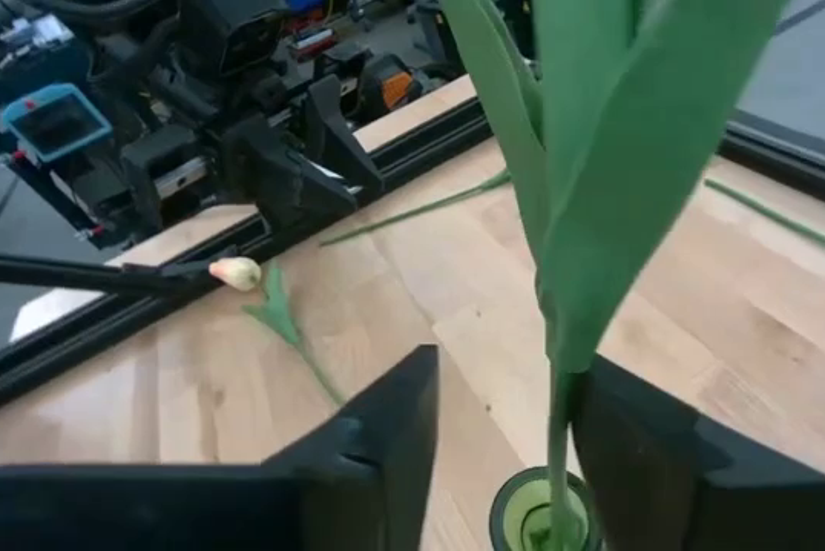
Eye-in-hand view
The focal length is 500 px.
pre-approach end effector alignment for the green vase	Right: 10 mm, down: 76 mm
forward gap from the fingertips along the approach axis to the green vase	27 mm
